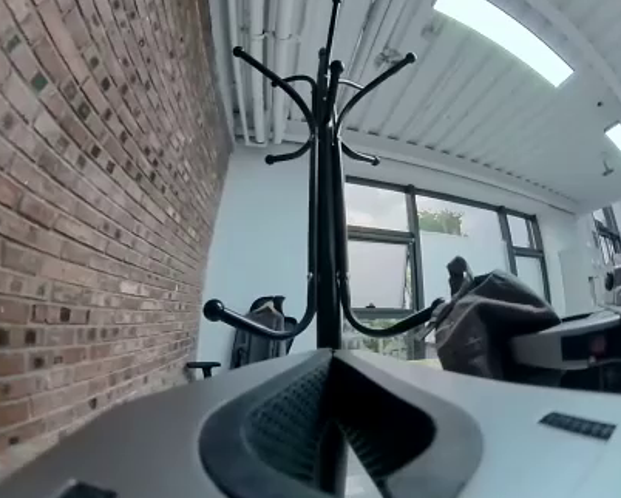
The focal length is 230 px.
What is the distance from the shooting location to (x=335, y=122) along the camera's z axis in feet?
1.238

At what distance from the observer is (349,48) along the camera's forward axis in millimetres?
1417

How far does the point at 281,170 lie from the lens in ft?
7.168

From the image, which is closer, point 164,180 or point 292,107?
point 164,180

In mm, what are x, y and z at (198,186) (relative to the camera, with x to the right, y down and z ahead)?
(-747, -409, 1451)

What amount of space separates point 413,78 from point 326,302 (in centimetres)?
219.0

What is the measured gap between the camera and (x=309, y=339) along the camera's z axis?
1847 mm

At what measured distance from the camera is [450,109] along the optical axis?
185.4 cm

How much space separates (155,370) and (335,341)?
4.111 feet

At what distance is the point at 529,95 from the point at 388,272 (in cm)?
240.6

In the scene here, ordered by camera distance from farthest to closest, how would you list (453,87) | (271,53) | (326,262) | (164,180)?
(453,87) → (271,53) → (164,180) → (326,262)

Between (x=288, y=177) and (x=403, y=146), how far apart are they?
1417 millimetres

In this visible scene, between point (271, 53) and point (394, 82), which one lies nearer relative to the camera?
point (271, 53)

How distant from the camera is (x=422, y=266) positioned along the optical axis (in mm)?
2516

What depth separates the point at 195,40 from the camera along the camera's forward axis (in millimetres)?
878

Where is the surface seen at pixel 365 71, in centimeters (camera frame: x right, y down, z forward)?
(43.5, -148.5, 161.8)

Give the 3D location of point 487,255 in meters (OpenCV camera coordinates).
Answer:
(2.463, 0.116, 2.733)

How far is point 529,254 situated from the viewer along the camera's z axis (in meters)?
2.816

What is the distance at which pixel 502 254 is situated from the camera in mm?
2791

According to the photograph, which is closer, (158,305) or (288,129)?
(158,305)

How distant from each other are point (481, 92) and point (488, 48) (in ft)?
1.565

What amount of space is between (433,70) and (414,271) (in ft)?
6.689

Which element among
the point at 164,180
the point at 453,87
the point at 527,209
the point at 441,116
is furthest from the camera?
the point at 527,209
